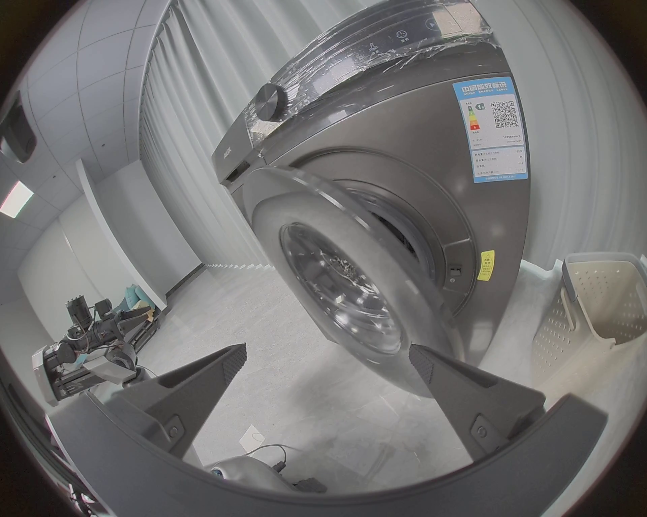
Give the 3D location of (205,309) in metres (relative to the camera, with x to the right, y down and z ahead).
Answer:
(-1.301, 0.560, 1.651)

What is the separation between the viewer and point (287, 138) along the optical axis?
0.238 metres

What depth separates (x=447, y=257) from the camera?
9.16 inches

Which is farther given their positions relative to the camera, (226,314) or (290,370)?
(226,314)

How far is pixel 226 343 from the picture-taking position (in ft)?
3.396

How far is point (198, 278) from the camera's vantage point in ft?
9.396

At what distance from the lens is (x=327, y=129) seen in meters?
0.202

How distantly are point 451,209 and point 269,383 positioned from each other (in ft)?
2.977

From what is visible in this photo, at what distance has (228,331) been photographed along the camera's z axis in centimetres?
115.2

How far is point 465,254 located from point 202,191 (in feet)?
6.866

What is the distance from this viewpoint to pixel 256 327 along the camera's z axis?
3.493 ft

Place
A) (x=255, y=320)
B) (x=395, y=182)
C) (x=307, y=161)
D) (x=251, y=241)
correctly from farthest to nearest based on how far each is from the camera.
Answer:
(x=251, y=241) > (x=255, y=320) > (x=307, y=161) > (x=395, y=182)

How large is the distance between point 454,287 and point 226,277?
2.437 meters

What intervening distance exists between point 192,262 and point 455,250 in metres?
4.186

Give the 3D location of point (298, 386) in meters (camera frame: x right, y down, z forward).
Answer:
(-0.105, 0.537, 0.623)

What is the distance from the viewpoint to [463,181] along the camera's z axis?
6.18 inches

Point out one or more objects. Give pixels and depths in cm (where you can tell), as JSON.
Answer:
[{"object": "machine", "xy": [410, 141], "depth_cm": 16.3}, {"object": "basket", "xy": [600, 302]}, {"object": "door", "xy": [337, 283]}]

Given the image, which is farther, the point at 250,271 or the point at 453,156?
the point at 250,271
